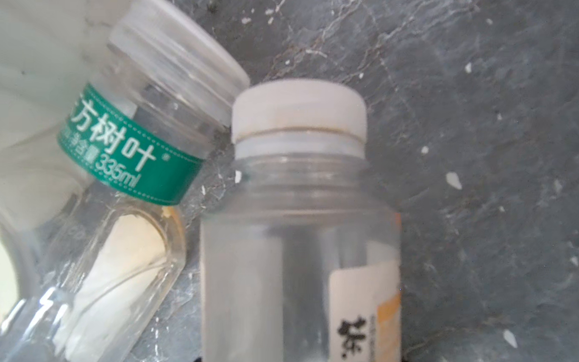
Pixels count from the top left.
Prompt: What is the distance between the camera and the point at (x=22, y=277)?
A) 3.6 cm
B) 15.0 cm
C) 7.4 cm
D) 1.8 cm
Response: C) 7.4 cm

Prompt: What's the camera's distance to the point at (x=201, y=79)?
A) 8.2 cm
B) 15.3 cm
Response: A) 8.2 cm

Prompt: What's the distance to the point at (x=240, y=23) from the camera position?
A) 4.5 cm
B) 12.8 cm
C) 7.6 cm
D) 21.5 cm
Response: B) 12.8 cm

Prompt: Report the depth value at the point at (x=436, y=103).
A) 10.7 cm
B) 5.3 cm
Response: A) 10.7 cm

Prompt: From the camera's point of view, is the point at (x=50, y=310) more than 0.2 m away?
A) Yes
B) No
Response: B) No

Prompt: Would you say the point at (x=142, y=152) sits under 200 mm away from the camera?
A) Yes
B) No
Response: A) Yes

